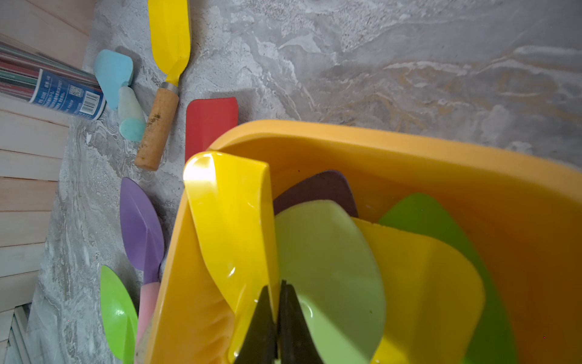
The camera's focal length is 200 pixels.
Can you measure the red shovel @ (211, 114) to the yellow shovel @ (168, 11)? 5.4 inches
I want to know how far the red shovel @ (211, 114) is from the camera. 7.0 inches
From where this photo was taken, how far away is the wooden handle @ (158, 126)? 8.1 inches
